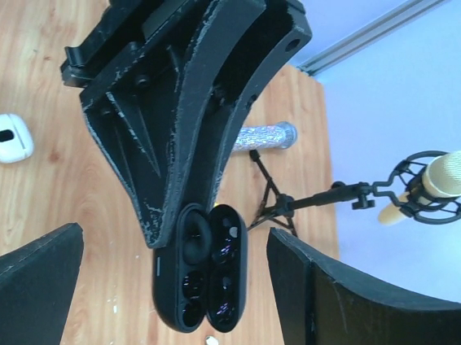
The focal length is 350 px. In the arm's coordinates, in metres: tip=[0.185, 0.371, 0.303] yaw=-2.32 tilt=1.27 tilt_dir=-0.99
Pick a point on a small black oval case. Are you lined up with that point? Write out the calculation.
Small black oval case: at (201, 264)
Going straight down, the gripper lands at: (18, 278)
Offset right in the image ≈ 0.032 m
Offset up in the image ≈ -0.008 m (as if seen from straight overhead; perspective puts the point's pixel above the landing spot)
Image right, in the arm's axes = (cos(yaw), sin(yaw)) = (cos(-2.32), sin(-2.32)) = (-0.681, -0.732)
Image up, in the arm's axes = (-sin(yaw), cos(yaw)) = (0.732, -0.681)
Move = offset right × image right + offset up × image up = 0.032 × (-0.681, -0.732) + (-0.008) × (0.732, -0.681) = (-0.028, -0.018) m
New position = tip + move = (0.185, 0.371) + (-0.028, -0.018) = (0.157, 0.353) m
Distance to move = √((-0.028)² + (-0.018)²) = 0.033 m
Lined up (within 0.02 m)? 0.033 ≥ 0.02, so no
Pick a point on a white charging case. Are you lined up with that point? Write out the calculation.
White charging case: at (4, 128)
Going straight down, the gripper lands at: (18, 278)
Offset right in the image ≈ -0.040 m
Offset up in the image ≈ 0.154 m
Image right, in the arm's axes = (cos(yaw), sin(yaw)) = (cos(-2.32), sin(-2.32)) = (-0.681, -0.732)
Image up, in the arm's axes = (-sin(yaw), cos(yaw)) = (0.732, -0.681)
Move = offset right × image right + offset up × image up = -0.040 × (-0.681, -0.732) + 0.154 × (0.732, -0.681) = (0.140, -0.076) m
New position = tip + move = (0.185, 0.371) + (0.140, -0.076) = (0.325, 0.295) m
Distance to move = √(0.140² + (-0.076)²) = 0.159 m
Lined up (within 0.02 m)? 0.159 ≥ 0.02, so no
